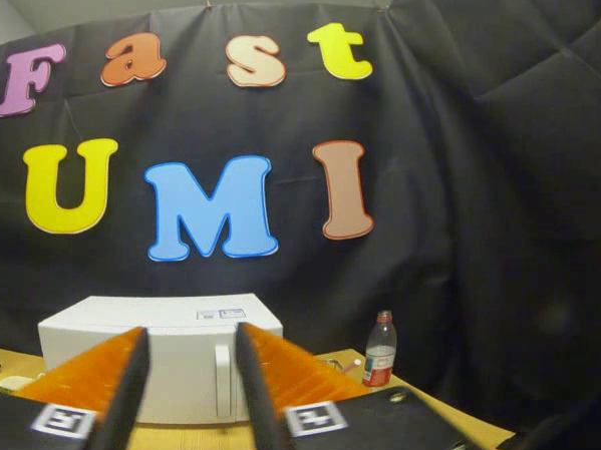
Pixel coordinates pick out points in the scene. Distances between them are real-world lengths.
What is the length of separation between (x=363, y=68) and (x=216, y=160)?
61.5 cm

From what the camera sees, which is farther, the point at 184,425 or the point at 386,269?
the point at 386,269

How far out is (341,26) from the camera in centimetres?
100.1

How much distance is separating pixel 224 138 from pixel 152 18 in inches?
25.99

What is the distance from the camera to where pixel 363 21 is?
40.31 inches

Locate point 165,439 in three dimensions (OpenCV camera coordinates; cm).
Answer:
(-17.7, 42.0, 40.2)

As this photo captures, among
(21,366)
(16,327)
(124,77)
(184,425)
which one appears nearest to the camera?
(184,425)

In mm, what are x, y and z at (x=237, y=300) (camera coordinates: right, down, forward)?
(-129, 189, 692)

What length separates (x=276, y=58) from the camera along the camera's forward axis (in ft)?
3.052

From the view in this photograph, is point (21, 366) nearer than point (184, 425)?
No

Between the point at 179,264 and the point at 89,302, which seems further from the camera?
the point at 179,264

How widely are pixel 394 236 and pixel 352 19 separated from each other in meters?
0.913

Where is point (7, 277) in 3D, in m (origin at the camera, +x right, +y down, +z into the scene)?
(-0.799, 0.202, 0.645)

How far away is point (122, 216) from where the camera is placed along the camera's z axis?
0.766 meters

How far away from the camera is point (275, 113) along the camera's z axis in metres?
0.898

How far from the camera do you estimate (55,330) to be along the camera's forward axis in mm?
381

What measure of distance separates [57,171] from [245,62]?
0.698m

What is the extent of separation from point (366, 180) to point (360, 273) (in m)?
0.286

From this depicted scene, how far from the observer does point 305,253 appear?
856mm

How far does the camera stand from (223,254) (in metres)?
0.815

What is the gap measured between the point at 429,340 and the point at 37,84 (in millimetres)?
1541

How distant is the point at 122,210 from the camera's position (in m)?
0.768

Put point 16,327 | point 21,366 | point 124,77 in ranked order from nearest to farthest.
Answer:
point 21,366
point 16,327
point 124,77
